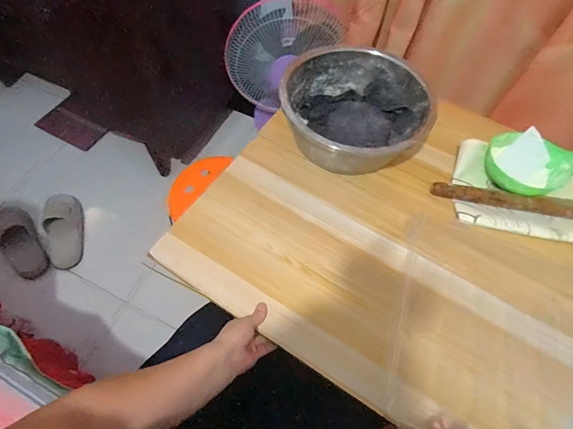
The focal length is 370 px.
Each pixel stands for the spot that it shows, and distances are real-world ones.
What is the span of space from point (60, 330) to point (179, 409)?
88.9 centimetres

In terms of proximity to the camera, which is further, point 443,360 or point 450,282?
point 450,282

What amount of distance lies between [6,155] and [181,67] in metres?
0.782

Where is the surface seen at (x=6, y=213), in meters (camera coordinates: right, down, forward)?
(-0.911, -0.002, 1.148)

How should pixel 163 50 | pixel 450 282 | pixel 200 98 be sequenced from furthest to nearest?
pixel 200 98 → pixel 163 50 → pixel 450 282

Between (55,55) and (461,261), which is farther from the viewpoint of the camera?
(55,55)

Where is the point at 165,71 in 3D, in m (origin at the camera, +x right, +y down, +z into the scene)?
(-0.444, -0.525, 1.343)

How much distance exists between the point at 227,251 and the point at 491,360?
44.7cm

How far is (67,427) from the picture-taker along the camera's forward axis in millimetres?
323

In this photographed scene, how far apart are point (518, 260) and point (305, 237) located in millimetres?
386

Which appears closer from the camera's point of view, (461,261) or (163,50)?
(461,261)

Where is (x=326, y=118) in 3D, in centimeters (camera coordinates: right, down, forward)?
(8.4, -20.5, 80.4)

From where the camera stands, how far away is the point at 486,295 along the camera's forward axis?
651 millimetres

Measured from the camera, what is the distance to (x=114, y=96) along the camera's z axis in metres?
1.421

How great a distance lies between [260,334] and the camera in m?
0.582

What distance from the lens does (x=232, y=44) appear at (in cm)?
118.4

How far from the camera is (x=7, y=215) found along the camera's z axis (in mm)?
1143

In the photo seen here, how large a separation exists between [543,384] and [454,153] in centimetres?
46.3

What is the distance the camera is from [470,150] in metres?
0.762

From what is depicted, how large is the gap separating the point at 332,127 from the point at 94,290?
3.014 ft

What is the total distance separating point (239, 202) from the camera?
0.661 meters

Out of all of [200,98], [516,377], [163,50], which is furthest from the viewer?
[200,98]

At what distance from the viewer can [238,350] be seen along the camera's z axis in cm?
49.9
